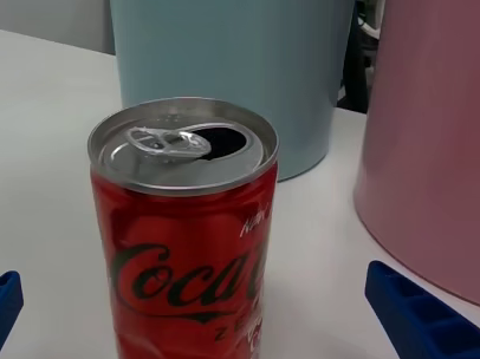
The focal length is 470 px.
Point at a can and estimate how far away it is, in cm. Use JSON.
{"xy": [183, 211], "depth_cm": 11.0}
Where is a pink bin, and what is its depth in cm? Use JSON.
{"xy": [420, 173], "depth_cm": 20.3}
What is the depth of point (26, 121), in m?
0.371
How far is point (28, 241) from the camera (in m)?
0.245
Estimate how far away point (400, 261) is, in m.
0.226
